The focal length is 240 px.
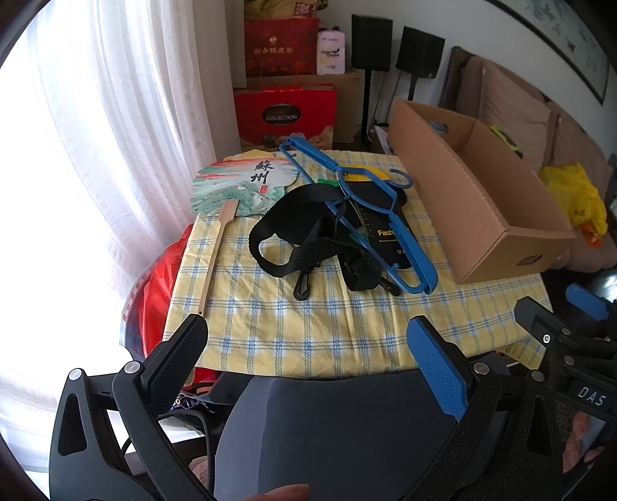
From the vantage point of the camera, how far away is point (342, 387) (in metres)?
0.20

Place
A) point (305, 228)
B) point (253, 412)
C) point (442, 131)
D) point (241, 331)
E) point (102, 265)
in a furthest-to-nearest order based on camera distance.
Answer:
point (442, 131), point (102, 265), point (305, 228), point (241, 331), point (253, 412)

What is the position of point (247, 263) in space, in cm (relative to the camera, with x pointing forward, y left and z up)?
(29.6, 7.5, -1.9)

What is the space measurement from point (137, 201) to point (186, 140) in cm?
16.0

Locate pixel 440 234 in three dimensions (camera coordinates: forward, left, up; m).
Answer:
(0.317, -0.201, 0.022)

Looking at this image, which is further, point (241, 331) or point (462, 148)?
point (462, 148)

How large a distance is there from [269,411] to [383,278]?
0.20m

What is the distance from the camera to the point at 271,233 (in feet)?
0.96

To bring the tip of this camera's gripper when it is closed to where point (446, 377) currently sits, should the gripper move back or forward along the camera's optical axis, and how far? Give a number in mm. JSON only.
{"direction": "back", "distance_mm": 66}

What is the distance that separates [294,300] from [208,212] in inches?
7.60

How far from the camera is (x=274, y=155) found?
446 mm

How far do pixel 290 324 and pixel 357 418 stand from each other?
0.12 meters

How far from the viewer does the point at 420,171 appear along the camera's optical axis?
0.36 m

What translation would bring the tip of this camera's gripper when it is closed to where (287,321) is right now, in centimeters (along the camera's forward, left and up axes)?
(11.9, 2.0, -4.5)

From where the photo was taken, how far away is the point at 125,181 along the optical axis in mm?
335

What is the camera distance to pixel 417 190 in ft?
1.25

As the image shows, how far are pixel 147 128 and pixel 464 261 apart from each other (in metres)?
0.53

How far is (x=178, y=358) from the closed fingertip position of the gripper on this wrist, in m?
0.07

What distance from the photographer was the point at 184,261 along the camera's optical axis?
303mm

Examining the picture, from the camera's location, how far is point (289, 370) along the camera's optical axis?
21.6cm

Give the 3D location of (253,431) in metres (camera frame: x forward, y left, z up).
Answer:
(0.167, 0.048, -0.167)

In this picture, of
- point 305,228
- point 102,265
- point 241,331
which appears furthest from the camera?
point 102,265

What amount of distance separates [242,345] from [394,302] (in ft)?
0.58

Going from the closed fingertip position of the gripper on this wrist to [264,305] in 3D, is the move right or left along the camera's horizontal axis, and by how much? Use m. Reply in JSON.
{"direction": "left", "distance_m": 0.047}

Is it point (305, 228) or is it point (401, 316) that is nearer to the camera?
point (401, 316)

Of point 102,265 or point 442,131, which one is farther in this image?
point 442,131

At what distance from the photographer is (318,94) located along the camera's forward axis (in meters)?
0.58
